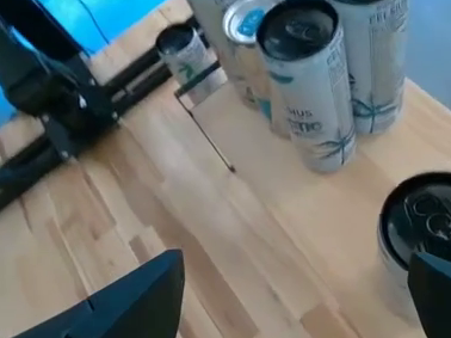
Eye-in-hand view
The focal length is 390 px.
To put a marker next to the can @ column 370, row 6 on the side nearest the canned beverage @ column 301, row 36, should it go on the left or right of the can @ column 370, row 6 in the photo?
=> left
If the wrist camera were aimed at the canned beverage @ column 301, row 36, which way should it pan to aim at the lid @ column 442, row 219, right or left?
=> right
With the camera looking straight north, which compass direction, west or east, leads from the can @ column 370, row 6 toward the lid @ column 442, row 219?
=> east
